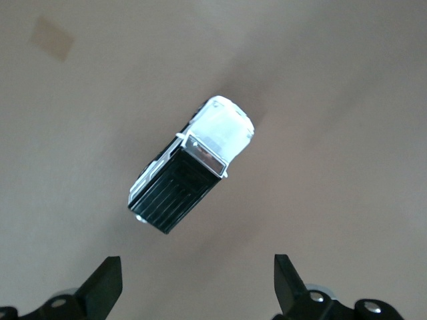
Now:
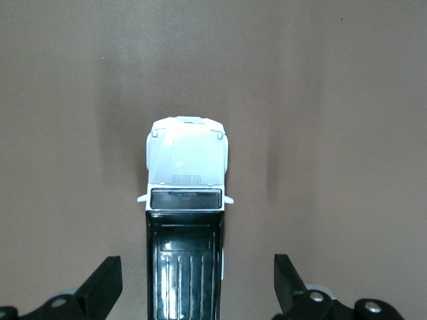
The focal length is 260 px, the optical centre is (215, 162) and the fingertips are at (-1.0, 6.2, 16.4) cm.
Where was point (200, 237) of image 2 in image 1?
[197, 182]
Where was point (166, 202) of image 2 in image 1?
[193, 148]
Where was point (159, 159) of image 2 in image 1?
[206, 121]
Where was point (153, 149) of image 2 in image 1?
[207, 113]
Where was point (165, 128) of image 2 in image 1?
[224, 106]
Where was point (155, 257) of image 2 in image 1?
[164, 174]
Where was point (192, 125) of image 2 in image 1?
[239, 116]
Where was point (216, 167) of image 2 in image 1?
[233, 151]
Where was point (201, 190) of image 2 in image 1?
[215, 157]
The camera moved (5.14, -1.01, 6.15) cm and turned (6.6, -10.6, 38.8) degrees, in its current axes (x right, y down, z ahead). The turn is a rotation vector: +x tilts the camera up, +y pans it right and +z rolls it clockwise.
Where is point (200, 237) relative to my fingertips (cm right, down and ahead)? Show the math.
In image 1: (197, 182)
Lens distortion: small
Corrected for the turn = (197, 182) rotated by (-6.6, 10.6, -38.8) degrees = (269, 202)
Disparity in x = 269 - 200 = 69 px
Pixels from centre = 269 - 215 = 54 px
Depth = (focal length × move right - pixels from centre × move ahead) / disparity = (260 × 5.14 - 54 × 6.15) / 69 = (1336.4 - 332.1) / 69 = 1004.3 / 69 = 14.6 cm
Right of the camera = (x - centre x) × depth / focal length = (200 - 215) × 14.6 / 260 = -0.8 cm
Down from the camera = (y - centre y) × depth / focal length = (237 - 162) × 14.6 / 260 = 4.2 cm
Offset = (right, down, depth) - fingertips = (-0.8, 4.2, 14.6) - (-1.0, 6.2, 16.4) = (0.2, -2.0, -1.8) cm
Would closing now pinch that exact spot? no
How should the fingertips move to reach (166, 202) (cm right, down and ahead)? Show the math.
In image 1: (193, 148)
Lens distortion: small
Corrected for the turn = (193, 148) rotated by (-6.6, 10.6, -38.8) degrees = (244, 177)
Disparity in x = 244 - 166 = 78 px
Pixels from centre = 244 - 215 = 29 px
Depth = (focal length × move right - pixels from centre × move ahead) / disparity = (260 × 5.14 - 29 × 6.15) / 78 = (1336.4 - 178.35) / 78 = 1158.05 / 78 = 14.8 cm
Right of the camera = (x - centre x) × depth / focal length = (166 - 215) × 14.8 / 260 = -2.8 cm
Down from the camera = (y - centre y) × depth / focal length = (202 - 162) × 14.8 / 260 = 2.3 cm
Offset = (right, down, depth) - fingertips = (-2.8, 2.3, 14.8) - (-1.0, 6.2, 16.4) = (-1.8, -3.9, -1.6) cm
Would closing now pinch that exact spot? no
